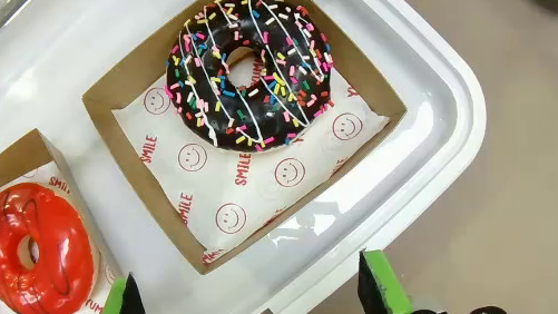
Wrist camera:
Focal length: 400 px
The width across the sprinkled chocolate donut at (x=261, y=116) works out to 9.0 cm.
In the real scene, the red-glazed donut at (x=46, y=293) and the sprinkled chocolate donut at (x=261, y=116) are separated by 16.5 cm, point to point.
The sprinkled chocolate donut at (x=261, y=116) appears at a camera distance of 21.0 cm.
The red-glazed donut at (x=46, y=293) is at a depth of 21.3 cm.
